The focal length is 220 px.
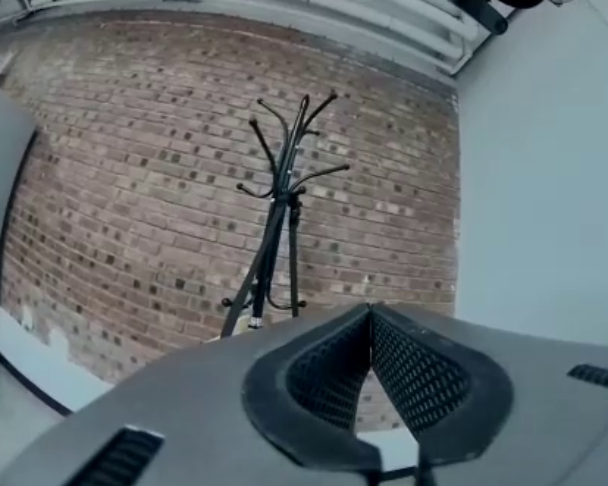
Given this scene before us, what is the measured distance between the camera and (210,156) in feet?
3.193

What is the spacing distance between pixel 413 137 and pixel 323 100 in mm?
550

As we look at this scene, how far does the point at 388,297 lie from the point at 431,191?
60.6cm

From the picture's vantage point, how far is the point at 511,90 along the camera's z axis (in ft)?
2.098

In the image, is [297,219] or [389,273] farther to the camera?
[389,273]

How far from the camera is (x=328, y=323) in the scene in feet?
0.319

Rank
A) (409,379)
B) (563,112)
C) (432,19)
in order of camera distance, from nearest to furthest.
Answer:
(409,379), (563,112), (432,19)

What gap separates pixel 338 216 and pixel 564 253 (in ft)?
3.108

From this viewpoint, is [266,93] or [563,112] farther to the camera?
[266,93]

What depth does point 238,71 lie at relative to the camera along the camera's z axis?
999 mm

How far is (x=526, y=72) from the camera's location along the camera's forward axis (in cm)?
52.6

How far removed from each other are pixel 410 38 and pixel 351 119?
0.641 m

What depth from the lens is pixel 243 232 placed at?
96.9 centimetres

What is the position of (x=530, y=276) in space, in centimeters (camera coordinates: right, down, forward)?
(87.0, 18.8, 59.9)

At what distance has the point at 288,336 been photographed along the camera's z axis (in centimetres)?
8.8

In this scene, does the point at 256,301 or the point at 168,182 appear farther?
the point at 168,182

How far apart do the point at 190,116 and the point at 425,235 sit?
4.350 feet

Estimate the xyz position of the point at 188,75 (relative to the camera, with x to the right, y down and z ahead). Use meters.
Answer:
(-0.683, -0.847, 0.982)

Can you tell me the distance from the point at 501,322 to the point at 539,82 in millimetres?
1171

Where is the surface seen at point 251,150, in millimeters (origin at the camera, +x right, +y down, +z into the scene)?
(-255, -415, 986)

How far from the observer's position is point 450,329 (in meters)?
0.075

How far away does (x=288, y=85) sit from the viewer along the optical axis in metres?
1.012

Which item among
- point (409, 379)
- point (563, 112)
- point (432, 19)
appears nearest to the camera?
point (409, 379)
